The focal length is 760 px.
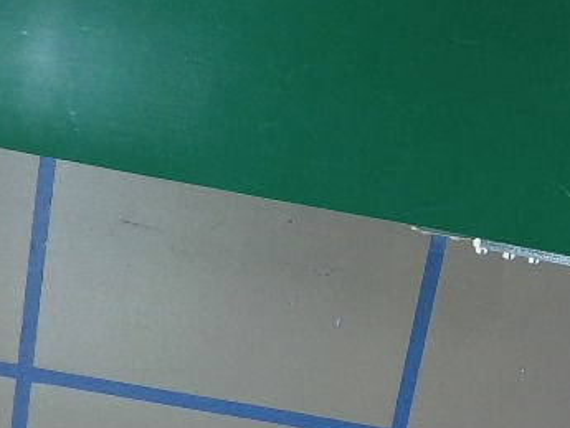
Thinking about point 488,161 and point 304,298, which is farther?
point 304,298

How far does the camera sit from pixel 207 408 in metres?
0.51

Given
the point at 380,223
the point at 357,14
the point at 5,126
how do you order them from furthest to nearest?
the point at 380,223, the point at 5,126, the point at 357,14

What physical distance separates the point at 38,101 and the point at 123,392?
0.20m

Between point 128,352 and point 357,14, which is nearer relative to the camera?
point 357,14

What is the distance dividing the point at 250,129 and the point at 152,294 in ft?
0.50

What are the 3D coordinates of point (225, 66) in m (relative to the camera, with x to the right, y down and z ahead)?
(-0.030, -0.074, 0.390)

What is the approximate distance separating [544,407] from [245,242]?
219mm

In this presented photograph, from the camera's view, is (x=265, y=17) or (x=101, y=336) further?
(x=101, y=336)

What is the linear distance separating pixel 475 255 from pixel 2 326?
304 millimetres

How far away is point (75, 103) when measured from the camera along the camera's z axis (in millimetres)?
403

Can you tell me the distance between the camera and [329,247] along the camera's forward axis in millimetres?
474

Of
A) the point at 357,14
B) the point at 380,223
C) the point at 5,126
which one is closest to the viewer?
the point at 357,14

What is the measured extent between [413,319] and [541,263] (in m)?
0.09

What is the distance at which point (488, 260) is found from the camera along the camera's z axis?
0.46 meters

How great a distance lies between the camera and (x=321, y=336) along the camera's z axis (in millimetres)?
487

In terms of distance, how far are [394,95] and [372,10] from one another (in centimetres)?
4.3

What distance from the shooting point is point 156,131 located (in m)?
0.40

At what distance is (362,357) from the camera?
487 millimetres

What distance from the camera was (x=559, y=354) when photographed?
471 mm

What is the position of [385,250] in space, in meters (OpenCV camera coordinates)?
(0.063, 0.023, 0.471)

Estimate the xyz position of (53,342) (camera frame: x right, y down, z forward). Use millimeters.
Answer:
(-147, 83, 508)

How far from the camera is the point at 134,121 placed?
0.40 m
